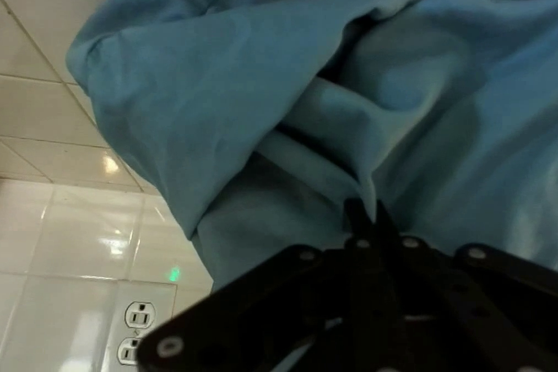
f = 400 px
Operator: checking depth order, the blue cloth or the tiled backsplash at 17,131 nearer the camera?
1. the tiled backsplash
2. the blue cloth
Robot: 2
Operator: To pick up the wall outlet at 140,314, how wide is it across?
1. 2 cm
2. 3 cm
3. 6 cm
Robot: 2
